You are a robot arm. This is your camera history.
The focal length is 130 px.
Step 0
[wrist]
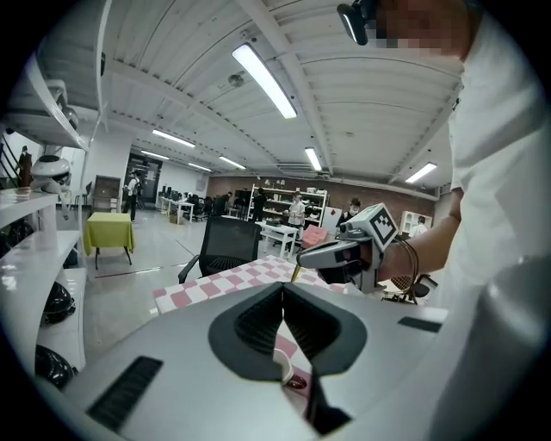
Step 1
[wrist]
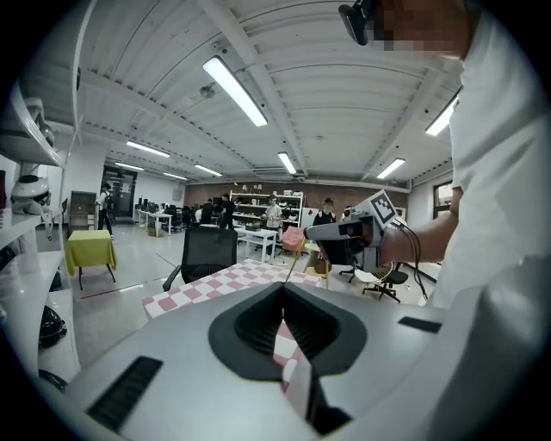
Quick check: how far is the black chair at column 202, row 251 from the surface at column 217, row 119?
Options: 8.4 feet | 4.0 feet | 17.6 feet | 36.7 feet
8.4 feet
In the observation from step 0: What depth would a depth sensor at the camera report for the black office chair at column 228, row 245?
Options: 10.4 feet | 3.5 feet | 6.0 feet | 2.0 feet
3.5 feet
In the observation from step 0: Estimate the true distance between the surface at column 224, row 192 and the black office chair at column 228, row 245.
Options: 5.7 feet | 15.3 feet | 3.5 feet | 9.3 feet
15.3 feet
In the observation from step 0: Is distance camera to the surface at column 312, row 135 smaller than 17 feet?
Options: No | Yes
Yes
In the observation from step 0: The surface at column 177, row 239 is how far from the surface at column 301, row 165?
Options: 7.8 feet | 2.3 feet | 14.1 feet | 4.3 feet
14.1 feet
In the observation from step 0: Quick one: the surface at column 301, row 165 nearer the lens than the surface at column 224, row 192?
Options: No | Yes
Yes
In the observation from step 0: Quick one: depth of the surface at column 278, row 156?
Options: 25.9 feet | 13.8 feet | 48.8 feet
13.8 feet
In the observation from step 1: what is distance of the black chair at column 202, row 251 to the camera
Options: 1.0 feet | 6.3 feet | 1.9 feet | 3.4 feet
3.4 feet
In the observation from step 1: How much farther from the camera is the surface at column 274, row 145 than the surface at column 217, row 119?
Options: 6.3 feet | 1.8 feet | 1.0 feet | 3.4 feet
3.4 feet
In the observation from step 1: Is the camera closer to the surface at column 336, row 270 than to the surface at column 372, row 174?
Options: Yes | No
Yes
